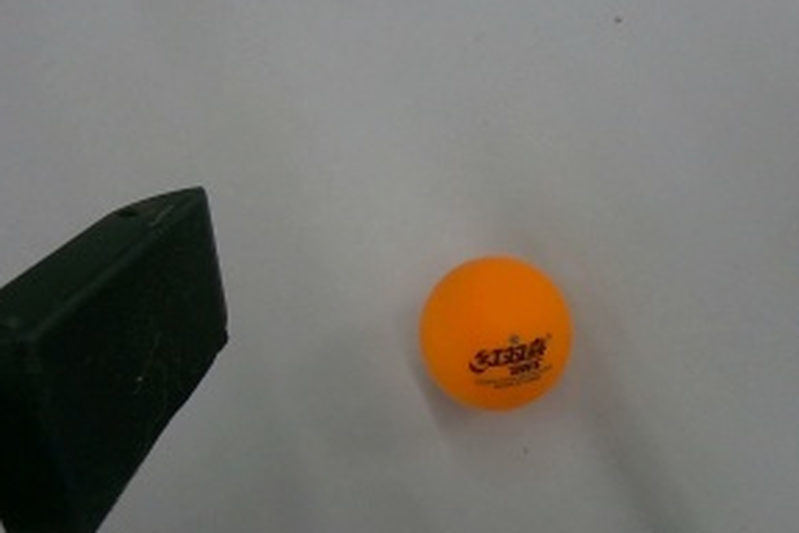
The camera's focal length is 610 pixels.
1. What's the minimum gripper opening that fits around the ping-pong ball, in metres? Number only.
0.038
